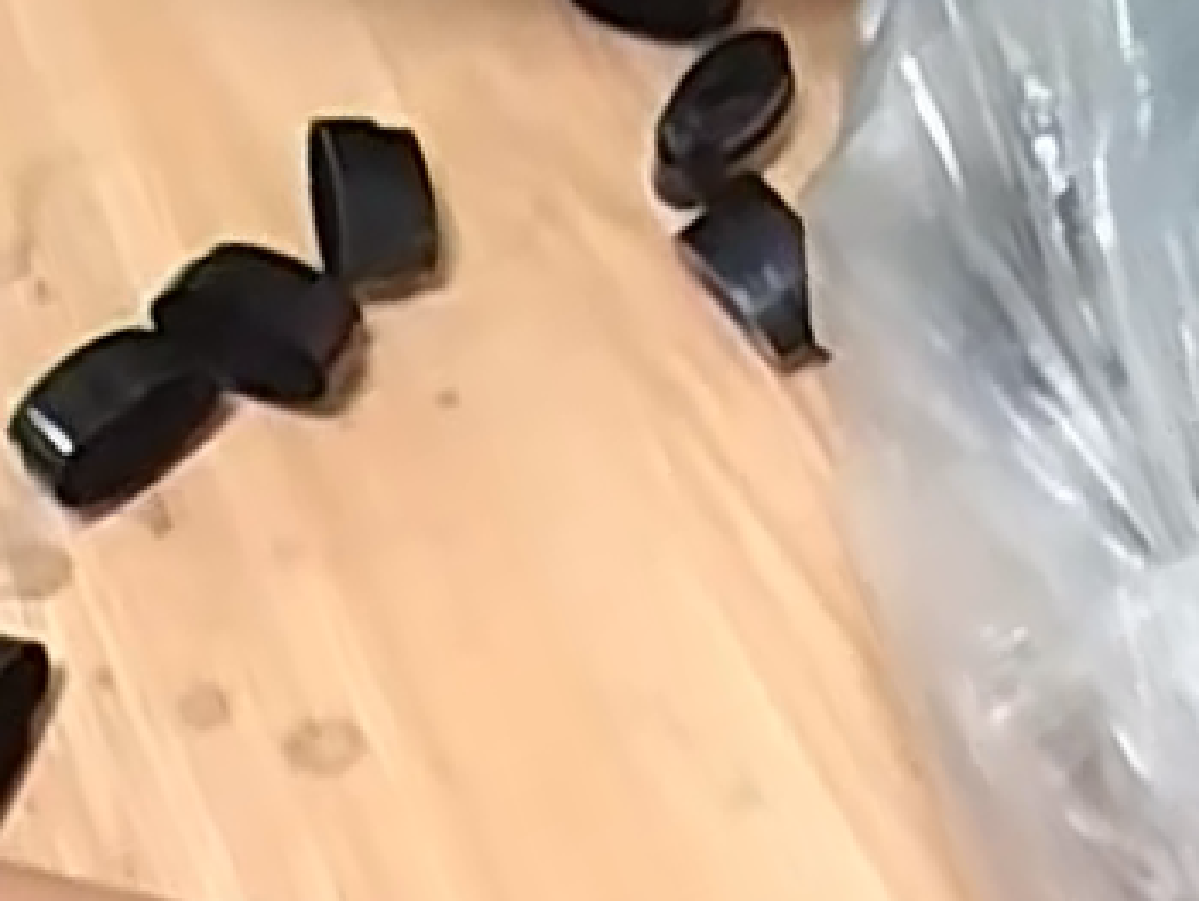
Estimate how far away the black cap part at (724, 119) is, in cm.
41.9
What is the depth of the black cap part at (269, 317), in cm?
39.9
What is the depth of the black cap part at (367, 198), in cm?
41.0
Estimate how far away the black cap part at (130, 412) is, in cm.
39.4
